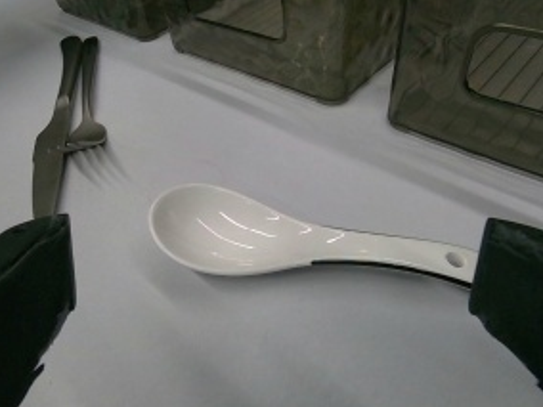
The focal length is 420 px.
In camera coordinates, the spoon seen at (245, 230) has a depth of 6.8 inches.
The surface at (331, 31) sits 8.3 inches from the camera.
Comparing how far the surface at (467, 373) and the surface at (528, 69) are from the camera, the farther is the surface at (528, 69).
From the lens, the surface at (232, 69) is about 10.8 inches away.
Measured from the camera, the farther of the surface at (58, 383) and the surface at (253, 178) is the surface at (253, 178).
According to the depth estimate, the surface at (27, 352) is 2.6 inches from the camera.
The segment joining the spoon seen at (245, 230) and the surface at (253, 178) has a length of 1.5 inches.
